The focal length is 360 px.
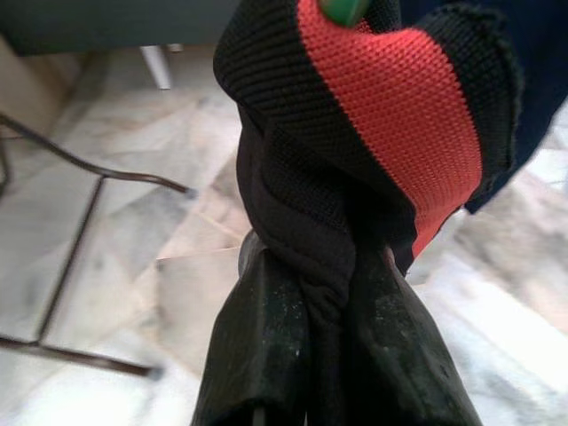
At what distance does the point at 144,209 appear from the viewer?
3.060 ft

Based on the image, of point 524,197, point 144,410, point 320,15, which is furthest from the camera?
point 524,197

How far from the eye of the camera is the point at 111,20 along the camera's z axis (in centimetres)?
91.2

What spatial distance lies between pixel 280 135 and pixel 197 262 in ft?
2.670

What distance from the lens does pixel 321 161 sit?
0.201 ft

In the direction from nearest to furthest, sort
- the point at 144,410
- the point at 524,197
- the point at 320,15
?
the point at 320,15 < the point at 144,410 < the point at 524,197

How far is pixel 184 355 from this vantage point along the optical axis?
721 millimetres

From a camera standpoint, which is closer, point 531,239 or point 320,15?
point 320,15

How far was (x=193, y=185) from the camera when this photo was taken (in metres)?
0.969

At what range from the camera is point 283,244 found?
0.213 feet

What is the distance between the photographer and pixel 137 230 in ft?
2.940

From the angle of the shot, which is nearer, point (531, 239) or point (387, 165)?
point (387, 165)

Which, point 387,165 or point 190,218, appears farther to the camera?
point 190,218

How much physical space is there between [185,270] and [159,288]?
70mm

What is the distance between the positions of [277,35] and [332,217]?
0.031 m

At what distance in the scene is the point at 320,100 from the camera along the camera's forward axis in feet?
0.181

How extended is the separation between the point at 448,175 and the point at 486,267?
859 mm

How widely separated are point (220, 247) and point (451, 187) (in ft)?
2.683

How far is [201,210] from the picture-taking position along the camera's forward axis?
91.8cm

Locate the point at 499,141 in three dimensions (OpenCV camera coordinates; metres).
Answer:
(0.036, -0.012, 0.060)

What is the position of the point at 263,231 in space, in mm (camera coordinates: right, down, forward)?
(-5, 4, 68)

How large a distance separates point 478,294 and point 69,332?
893 millimetres

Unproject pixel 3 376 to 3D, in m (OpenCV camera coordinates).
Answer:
(-0.593, 0.346, 0.745)
